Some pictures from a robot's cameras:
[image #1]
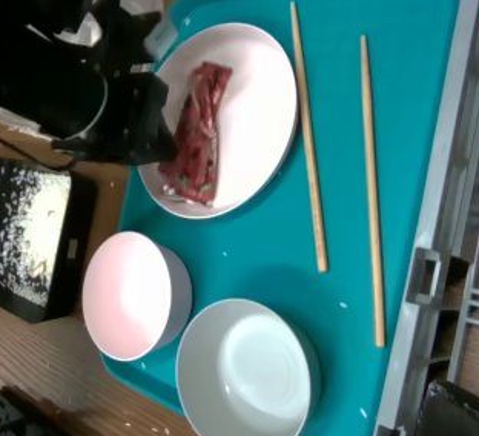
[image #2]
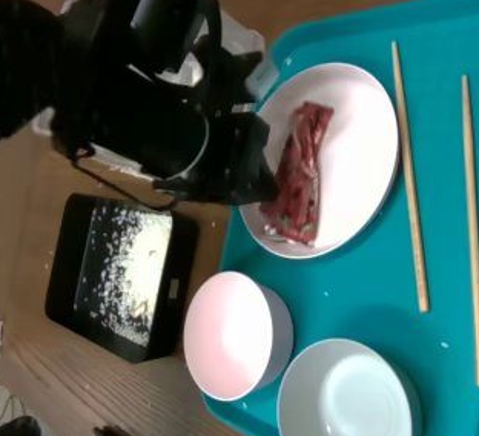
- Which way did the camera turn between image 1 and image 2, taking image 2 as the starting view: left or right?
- right
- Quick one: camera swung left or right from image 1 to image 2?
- left
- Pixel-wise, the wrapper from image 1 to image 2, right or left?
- right
